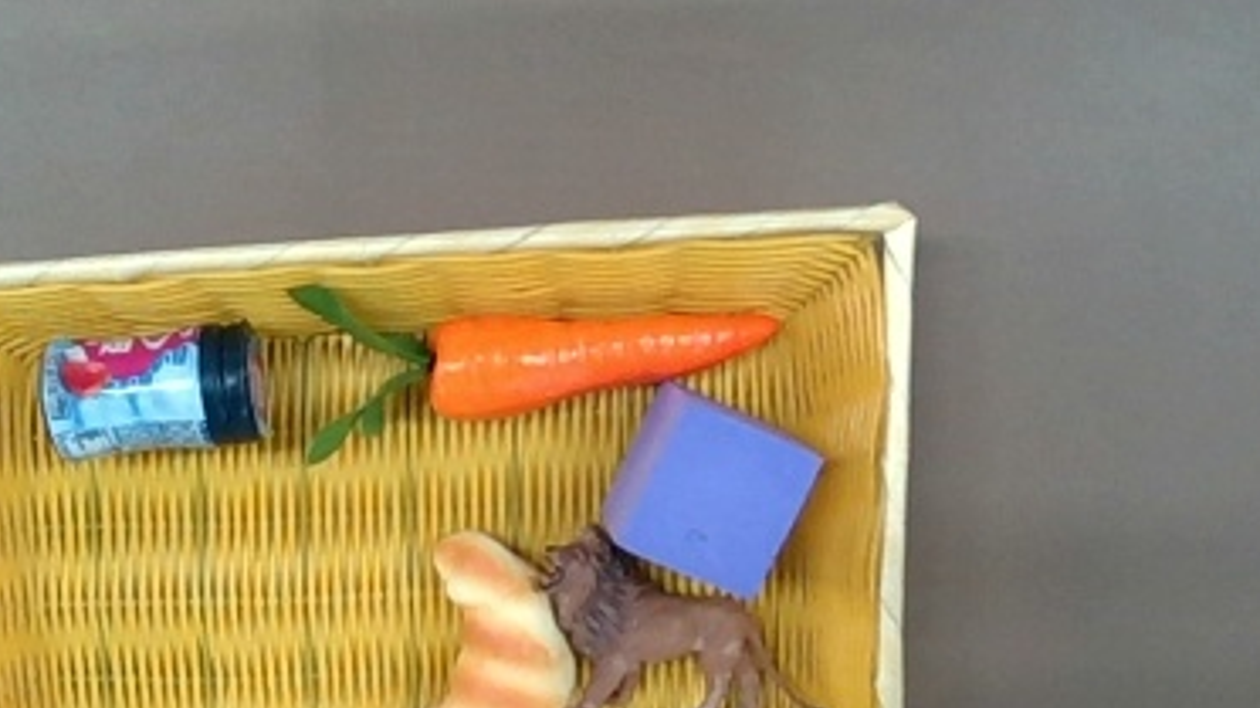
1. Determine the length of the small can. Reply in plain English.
Lengthwise, the small can comes in at around 8.2 cm.
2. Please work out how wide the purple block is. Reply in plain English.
The purple block measures 6.8 cm across.
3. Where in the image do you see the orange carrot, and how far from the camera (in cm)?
(563, 360), 51.1 cm
